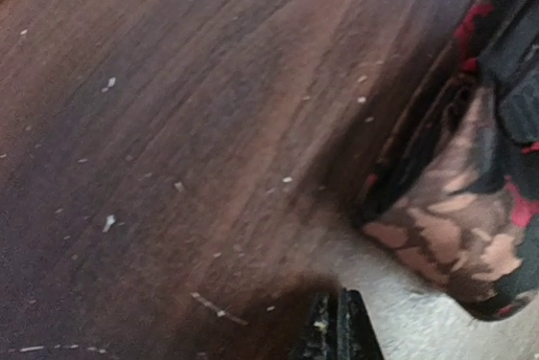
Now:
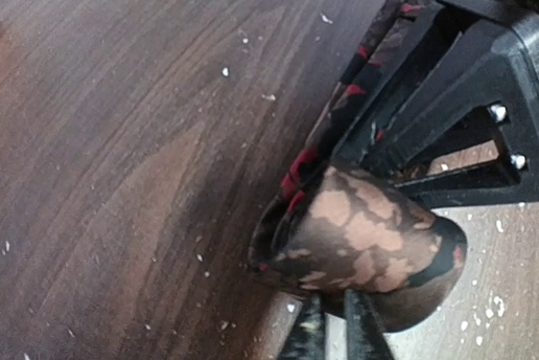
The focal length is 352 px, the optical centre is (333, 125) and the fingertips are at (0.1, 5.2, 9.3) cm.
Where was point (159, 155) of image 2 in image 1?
out of view
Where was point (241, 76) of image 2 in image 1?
out of view
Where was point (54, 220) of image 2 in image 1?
[180, 51]
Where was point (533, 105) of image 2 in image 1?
out of view
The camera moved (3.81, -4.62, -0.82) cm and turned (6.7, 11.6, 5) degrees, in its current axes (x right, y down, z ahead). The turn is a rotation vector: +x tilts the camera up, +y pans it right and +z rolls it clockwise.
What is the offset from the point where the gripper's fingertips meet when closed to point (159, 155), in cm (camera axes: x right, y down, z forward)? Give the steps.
In image 1: out of view, so can't triangulate
Depth by eye ≈ 13.6 cm
Right of the camera ≈ -7.4 cm
Down from the camera ≈ 1.3 cm
From the fingertips = (right, down, depth) − fingertips = (-7.4, 1.3, 13.6) − (0.1, 5.2, 9.3) = (-7.5, -3.9, 4.3) cm
If I closed now, would that point be between the fingertips? no
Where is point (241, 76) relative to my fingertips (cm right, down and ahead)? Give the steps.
In image 1: out of view, so can't triangulate
Depth by eye ≈ 16.3 cm
Right of the camera = (x − centre x) × depth ÷ focal length = (241 − 333) × 16.3 ÷ 352 = -4.3 cm
Down from the camera = (y − centre y) × depth ÷ focal length = (76 − 125) × 16.3 ÷ 352 = -2.3 cm
From the fingertips = (right, down, depth) − fingertips = (-4.3, -2.3, 16.3) − (0.1, 5.2, 9.3) = (-4.4, -7.5, 7.0) cm
If I closed now, would that point be between the fingertips? no
